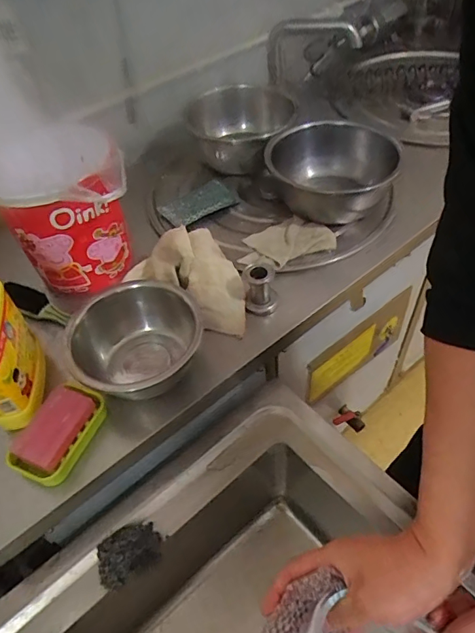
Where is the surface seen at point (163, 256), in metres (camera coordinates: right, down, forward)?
(-0.127, -0.102, 0.793)

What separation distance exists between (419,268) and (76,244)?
68.1 centimetres

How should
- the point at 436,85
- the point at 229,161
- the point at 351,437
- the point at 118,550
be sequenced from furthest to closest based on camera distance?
1. the point at 351,437
2. the point at 436,85
3. the point at 229,161
4. the point at 118,550

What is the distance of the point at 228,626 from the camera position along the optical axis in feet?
2.488

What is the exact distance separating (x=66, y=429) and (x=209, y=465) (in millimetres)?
209

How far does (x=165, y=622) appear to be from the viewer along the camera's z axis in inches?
29.78

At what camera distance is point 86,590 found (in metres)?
0.582

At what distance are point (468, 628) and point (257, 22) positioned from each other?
3.391 feet

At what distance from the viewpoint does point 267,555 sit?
2.712 ft

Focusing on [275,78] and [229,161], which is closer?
[229,161]

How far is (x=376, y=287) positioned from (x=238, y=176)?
352 mm

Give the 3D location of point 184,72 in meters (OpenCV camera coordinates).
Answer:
(-0.106, -0.493, 0.935)

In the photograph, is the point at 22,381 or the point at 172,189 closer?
the point at 22,381

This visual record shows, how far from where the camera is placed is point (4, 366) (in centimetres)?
57.4

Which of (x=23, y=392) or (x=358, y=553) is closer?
(x=358, y=553)

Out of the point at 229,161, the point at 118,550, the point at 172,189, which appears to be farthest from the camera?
the point at 172,189

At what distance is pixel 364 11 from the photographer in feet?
3.638

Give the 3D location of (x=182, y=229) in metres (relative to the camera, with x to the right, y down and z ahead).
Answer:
(-0.090, -0.143, 0.764)

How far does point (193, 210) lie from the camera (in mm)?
902

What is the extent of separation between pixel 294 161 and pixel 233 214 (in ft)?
0.533

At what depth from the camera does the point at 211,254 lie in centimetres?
78.1

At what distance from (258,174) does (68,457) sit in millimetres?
638

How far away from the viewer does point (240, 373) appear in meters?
0.707
